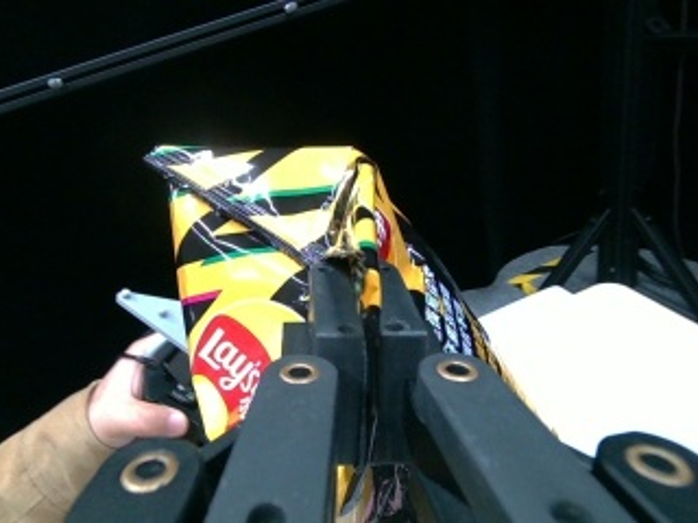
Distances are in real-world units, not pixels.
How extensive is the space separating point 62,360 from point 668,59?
5.260 ft

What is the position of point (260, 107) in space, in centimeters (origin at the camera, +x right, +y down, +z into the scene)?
(-19.2, -33.3, 101.3)

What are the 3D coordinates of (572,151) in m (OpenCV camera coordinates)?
(0.637, -0.316, 1.408)

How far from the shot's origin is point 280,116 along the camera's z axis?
3.414 feet

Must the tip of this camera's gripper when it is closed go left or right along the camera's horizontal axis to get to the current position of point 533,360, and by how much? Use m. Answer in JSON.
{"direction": "right", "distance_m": 0.185}

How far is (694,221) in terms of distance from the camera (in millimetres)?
1346

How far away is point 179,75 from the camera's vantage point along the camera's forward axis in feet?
3.00

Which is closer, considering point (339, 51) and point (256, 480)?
point (256, 480)

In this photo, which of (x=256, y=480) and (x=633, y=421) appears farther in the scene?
(x=633, y=421)

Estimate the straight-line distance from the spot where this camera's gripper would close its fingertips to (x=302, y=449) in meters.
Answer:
0.06

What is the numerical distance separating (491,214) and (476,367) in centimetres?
139.8

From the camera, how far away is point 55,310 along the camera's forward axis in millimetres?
1027

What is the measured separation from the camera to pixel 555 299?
566 millimetres

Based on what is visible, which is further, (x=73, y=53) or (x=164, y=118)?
(x=164, y=118)

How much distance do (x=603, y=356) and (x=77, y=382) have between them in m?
1.15

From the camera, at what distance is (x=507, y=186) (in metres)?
1.39

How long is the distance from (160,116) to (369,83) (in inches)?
18.63

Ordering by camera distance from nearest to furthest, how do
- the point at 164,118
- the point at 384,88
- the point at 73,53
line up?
the point at 73,53
the point at 164,118
the point at 384,88

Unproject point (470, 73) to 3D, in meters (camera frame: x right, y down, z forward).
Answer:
(0.295, -0.465, 1.191)

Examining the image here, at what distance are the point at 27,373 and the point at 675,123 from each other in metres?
1.69

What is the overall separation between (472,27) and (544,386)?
3.148 ft

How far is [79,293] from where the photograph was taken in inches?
40.66

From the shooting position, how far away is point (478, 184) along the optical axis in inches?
53.27

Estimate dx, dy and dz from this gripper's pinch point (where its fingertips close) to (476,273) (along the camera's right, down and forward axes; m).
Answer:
(0.392, 0.031, 1.392)

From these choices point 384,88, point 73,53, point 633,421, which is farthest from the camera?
point 384,88

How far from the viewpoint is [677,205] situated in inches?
52.93

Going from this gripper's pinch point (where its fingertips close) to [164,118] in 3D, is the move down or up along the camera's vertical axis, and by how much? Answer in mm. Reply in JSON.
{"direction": "up", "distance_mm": 299}
